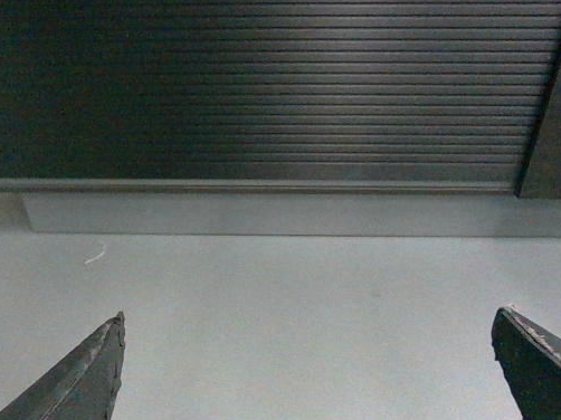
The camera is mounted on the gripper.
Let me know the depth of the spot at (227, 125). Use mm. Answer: approximately 1028 mm
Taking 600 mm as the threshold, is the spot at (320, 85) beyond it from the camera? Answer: yes
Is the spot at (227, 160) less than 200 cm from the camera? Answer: yes
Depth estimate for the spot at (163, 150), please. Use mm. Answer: approximately 1061 mm
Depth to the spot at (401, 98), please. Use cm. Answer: approximately 99.0 cm
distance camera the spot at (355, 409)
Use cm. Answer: approximately 75.0 cm
